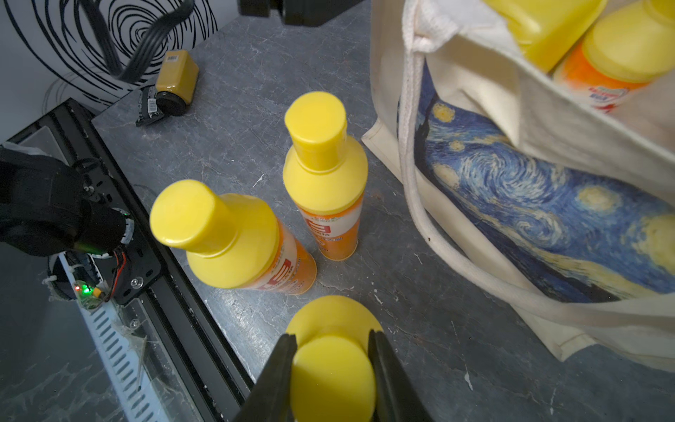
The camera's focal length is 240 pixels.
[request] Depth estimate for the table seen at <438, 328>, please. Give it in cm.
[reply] 29 centimeters from the camera.
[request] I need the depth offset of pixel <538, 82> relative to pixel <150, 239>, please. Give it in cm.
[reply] Looks like -26 centimeters.
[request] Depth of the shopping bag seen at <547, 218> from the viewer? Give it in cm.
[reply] That's 18 centimeters.
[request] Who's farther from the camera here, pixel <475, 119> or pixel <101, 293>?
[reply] Pixel <101, 293> lies farther out.
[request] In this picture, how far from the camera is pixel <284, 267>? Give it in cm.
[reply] Its depth is about 17 centimeters.
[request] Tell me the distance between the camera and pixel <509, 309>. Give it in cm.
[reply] Close to 29 centimeters.
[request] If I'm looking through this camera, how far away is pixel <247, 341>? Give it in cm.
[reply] It's roughly 30 centimeters from the lens.
